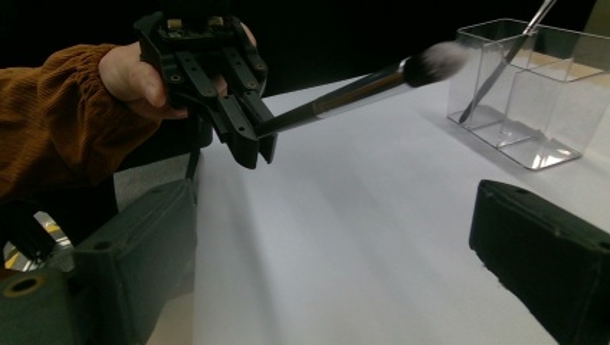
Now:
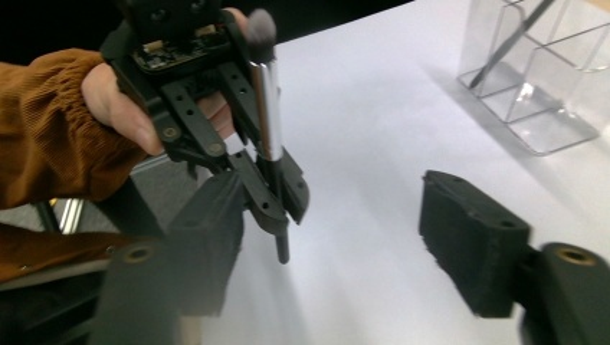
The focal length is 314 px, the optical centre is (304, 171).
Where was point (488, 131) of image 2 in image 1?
[482, 154]
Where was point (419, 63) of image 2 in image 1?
[411, 107]
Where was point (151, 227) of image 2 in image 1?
hidden
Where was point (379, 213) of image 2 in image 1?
[386, 221]
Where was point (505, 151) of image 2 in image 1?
[501, 169]
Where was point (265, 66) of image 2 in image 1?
moved
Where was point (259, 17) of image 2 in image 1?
moved
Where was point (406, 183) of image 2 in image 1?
[411, 195]
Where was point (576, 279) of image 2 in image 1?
on the gripper
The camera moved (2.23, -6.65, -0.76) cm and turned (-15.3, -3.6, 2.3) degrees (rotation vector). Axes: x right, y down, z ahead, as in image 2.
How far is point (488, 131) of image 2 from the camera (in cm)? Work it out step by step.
Same point in image 1: (482, 154)
Lens distortion: small
With the camera's turn undone = (482, 154) rotated by (15.3, 3.6, -2.3) degrees = (518, 56)
Disparity in y = 56 - 131 = -75 px
Pixels from centre = 56 - 171 = -115 px
Depth = (focal length × move down - pixels from centre × move ahead) / disparity = (314 × (-6.65) - (-115) × (-0.76)) / (-75) = (-2088.1 - 87.4) / (-75) = -2175.5 / (-75) = 29.0 cm
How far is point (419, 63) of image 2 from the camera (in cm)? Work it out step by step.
Same point in image 1: (411, 107)
Lens distortion: small
With the camera's turn undone = (411, 107) rotated by (15.3, 3.6, -2.3) degrees = (441, 4)
Disparity in y = 4 - 63 = -59 px
Pixels from centre = 4 - 171 = -167 px
Depth = (focal length × move down - pixels from centre × move ahead) / disparity = (314 × (-6.65) - (-167) × (-0.76)) / (-59) = (-2088.1 - 126.92) / (-59) = -2215.02 / (-59) = 37.5 cm
